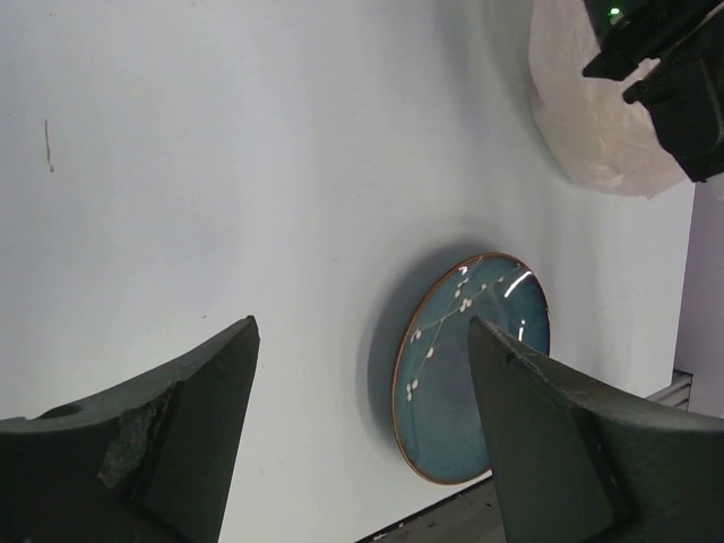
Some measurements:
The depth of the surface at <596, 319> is 56.6cm.
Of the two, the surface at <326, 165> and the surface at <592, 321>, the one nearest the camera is the surface at <326, 165>.
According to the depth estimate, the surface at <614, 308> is 59.4cm from the camera.
